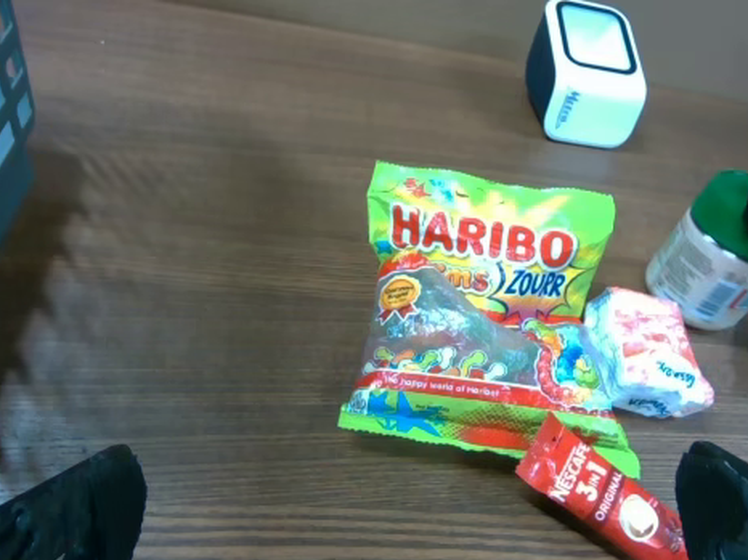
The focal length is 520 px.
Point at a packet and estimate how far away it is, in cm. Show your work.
Pixel: (564, 470)
Edges: (594, 528), (632, 480)
Size in pixels = √((632 − 594)² + (528 − 480)²) = 61 px
Real size ≈ 2.7 cm
Depth = focal length × real size / size in pixels = 520 × 2.7 / 61 = 23.0 cm
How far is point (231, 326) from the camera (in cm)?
27.1
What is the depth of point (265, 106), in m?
0.420
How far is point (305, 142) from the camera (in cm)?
39.8
